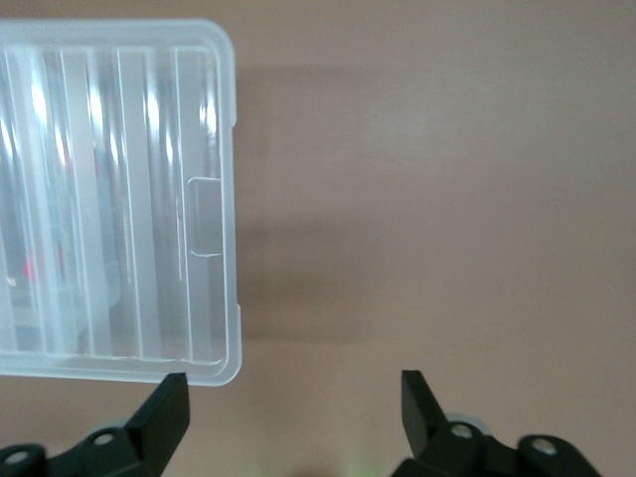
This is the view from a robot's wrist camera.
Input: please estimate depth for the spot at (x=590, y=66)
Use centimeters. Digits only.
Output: 51.0
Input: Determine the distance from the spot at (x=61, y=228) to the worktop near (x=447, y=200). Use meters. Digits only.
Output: 0.523
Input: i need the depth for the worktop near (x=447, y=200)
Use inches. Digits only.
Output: 22.0
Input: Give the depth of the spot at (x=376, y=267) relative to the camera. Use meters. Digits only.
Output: 0.586
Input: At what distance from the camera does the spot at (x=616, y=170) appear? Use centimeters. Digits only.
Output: 53.4
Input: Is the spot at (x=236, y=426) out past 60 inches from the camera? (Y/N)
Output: N
